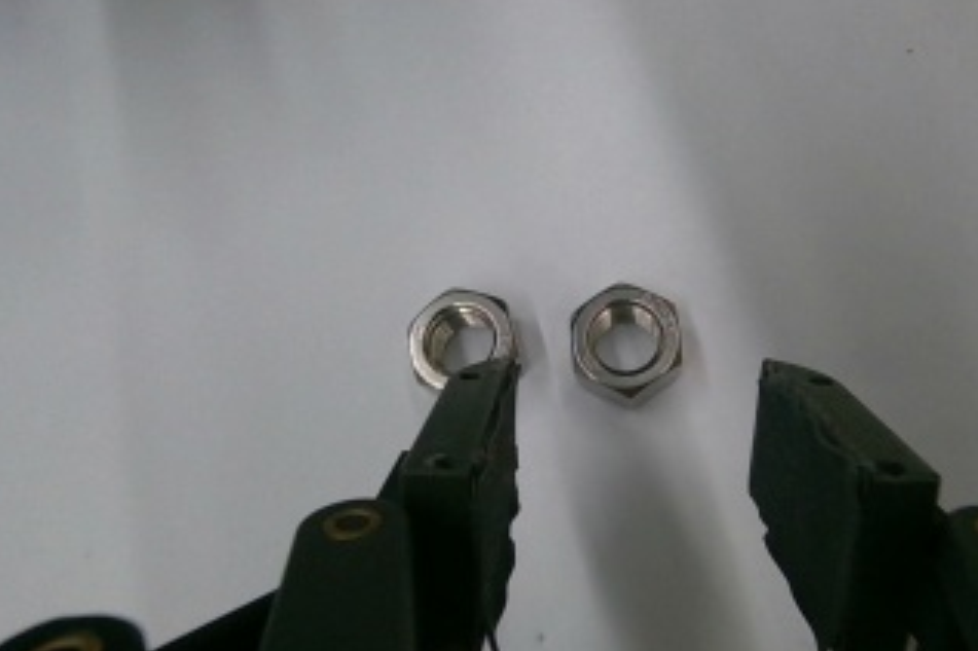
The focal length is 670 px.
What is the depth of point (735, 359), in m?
0.138
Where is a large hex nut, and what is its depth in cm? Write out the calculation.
Location: (627, 306)
Endpoints: (626, 285), (626, 405)
Size in pixels = 405 − 285 = 120 px
Physical size ≈ 2.4 cm
Depth = focal length × physical size / size in pixels = 670 × 2.4 / 120 = 13.4 cm
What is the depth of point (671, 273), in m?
0.144
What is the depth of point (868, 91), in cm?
15.2
